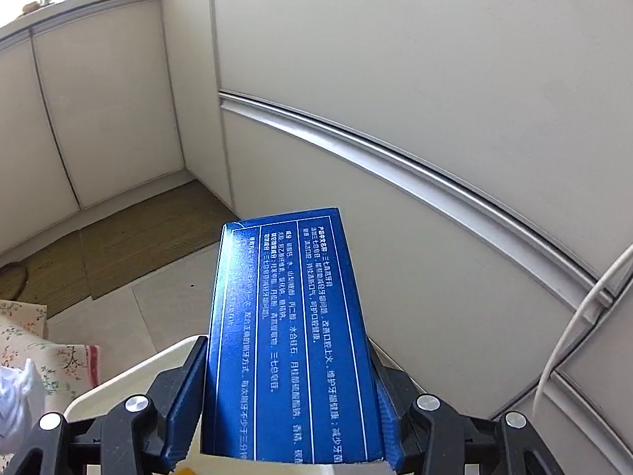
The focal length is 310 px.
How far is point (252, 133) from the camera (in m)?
0.55
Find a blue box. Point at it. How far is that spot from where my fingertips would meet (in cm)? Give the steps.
Where the fingertips would meet: pixel (285, 352), depth ~ 12.9 cm
Blue box: pixel (290, 389), depth ~ 8.5 cm
Forward = object depth - fingertip depth = 8.5 - 12.9 = -4.4 cm
Right of the fingertips ~ 0.1 cm
Down from the fingertips ~ -0.1 cm
Straight-line distance = sqrt(forward**2 + right**2 + down**2) = sqrt((-4.4)**2 + 0.1**2 + (-0.1)**2) = 4.4 cm
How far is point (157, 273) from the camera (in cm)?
77.5
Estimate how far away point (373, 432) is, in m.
0.07
